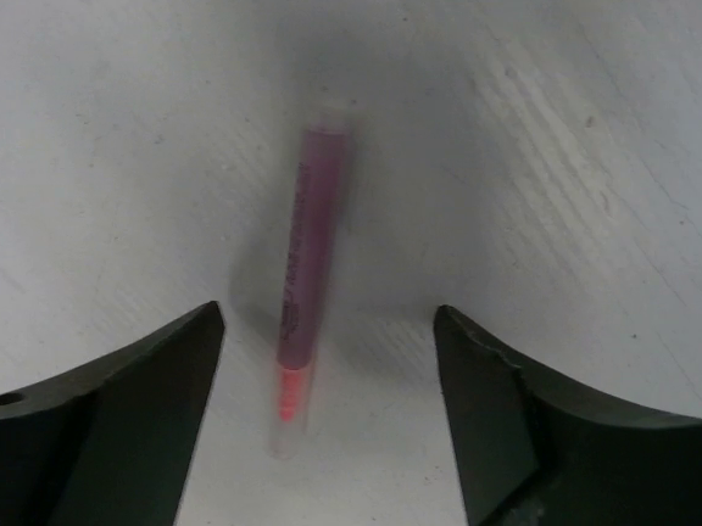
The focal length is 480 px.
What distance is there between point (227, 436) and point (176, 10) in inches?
5.77

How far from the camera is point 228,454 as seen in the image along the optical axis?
188 millimetres

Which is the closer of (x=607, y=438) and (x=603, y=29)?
(x=607, y=438)

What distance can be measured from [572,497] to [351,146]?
0.100 metres

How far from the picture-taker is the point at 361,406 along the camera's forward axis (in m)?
0.169

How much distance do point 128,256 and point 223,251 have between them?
1.33 inches

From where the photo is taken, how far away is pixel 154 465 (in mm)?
100

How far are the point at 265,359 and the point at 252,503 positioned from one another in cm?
7.4

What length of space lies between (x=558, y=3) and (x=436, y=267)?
0.246ft

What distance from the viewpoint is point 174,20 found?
12.7 centimetres

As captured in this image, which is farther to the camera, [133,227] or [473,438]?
[133,227]

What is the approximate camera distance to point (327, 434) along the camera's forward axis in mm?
177

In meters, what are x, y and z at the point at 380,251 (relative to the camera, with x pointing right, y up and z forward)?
(0.009, 0.004, 0.145)

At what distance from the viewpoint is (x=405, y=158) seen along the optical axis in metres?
0.134

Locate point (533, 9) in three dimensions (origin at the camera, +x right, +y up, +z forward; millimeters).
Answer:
(44, 62, 115)

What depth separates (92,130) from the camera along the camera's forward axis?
0.467 ft

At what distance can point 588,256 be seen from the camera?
0.138 meters

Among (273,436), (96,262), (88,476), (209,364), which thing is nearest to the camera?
(88,476)

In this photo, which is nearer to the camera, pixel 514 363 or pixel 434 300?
pixel 514 363

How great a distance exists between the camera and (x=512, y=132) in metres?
0.127

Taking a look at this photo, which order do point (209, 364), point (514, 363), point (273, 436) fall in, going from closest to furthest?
point (514, 363) → point (209, 364) → point (273, 436)

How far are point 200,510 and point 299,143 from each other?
16.4cm

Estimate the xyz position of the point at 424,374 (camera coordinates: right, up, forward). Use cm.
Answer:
(2.5, -3.8, 16.1)
